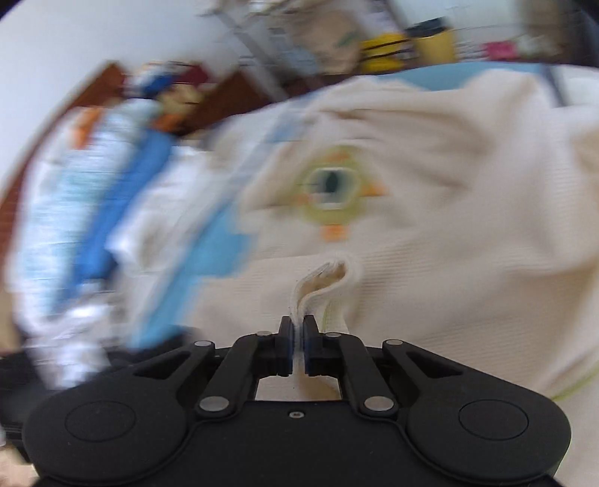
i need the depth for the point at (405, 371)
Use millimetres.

roughly 70 mm

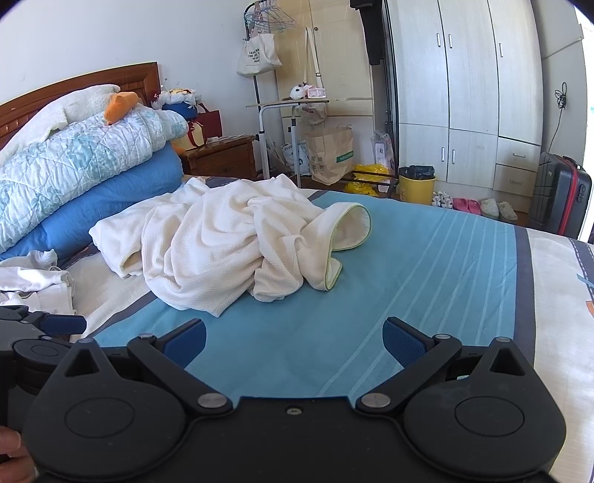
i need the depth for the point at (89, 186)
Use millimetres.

roughly 556 mm

